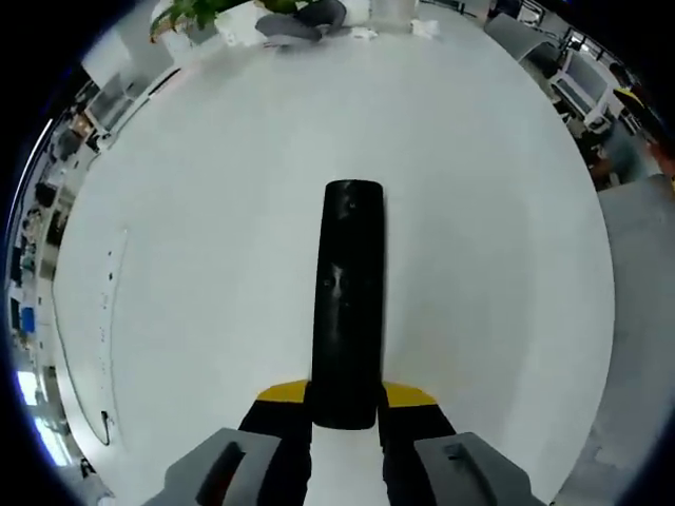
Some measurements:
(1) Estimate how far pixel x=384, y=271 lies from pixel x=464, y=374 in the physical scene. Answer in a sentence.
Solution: In the real scene, pixel x=464, y=374 and pixel x=384, y=271 are separated by 87 mm, point to point.
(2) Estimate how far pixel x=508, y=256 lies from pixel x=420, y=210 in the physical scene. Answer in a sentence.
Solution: In the real scene, pixel x=420, y=210 and pixel x=508, y=256 are separated by 76 mm, point to point.
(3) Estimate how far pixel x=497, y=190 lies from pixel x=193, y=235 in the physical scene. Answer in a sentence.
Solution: In the real scene, pixel x=193, y=235 and pixel x=497, y=190 are separated by 251 mm, point to point.
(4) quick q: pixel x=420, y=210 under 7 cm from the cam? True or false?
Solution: False.
